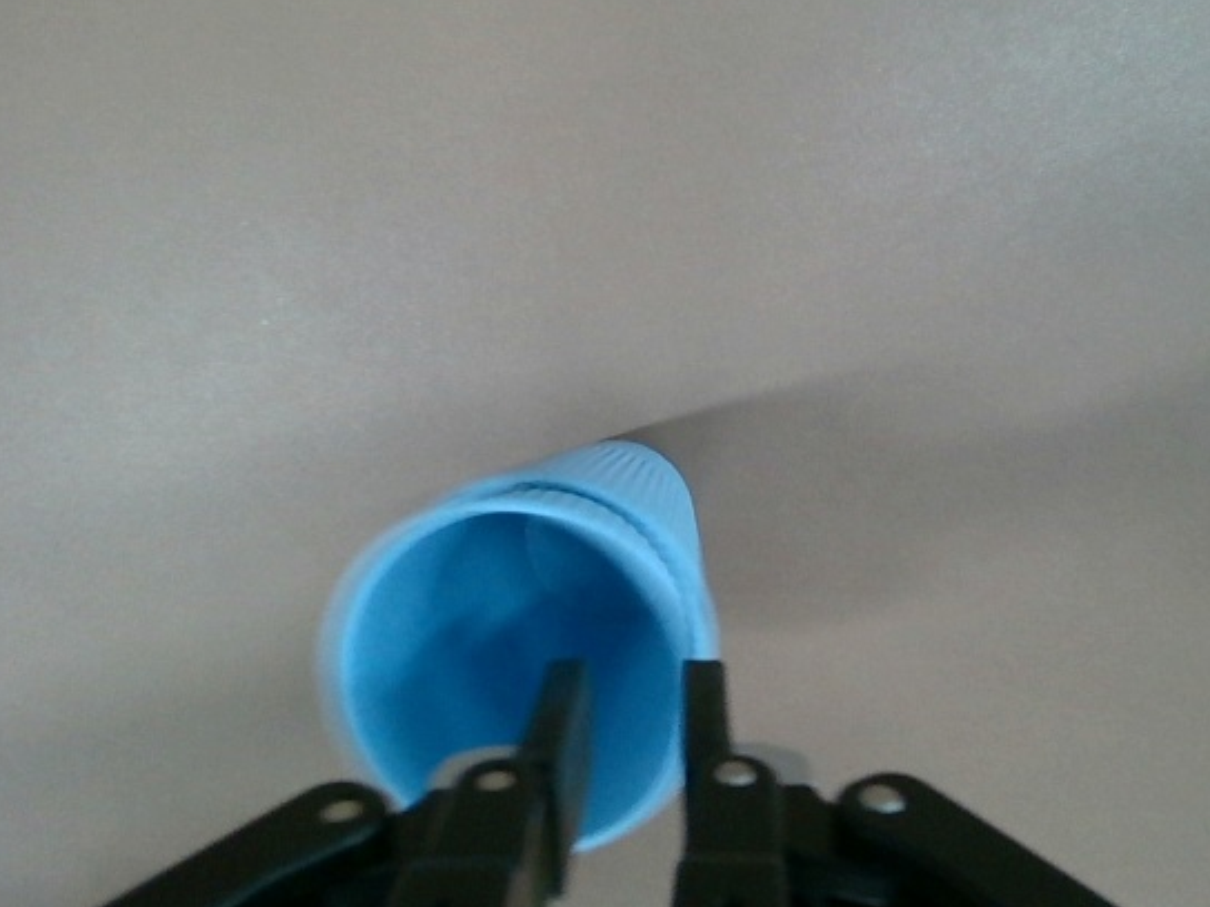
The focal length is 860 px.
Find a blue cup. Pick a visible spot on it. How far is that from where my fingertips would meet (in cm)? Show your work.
Where the fingertips would meet: at (634, 708), depth ~ 16.4 cm
Blue cup: at (472, 650), depth ~ 22.1 cm
Forward = object depth - fingertip depth = 22.1 - 16.4 = 5.7 cm
Right of the fingertips ~ -4.5 cm
Down from the fingertips ~ 0.6 cm
Straight-line distance = sqrt(forward**2 + right**2 + down**2) = sqrt(5.7**2 + (-4.5)**2 + 0.6**2) = 7.3 cm
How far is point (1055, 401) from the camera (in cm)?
29.4
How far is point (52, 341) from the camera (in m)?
0.322
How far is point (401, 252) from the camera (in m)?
0.304
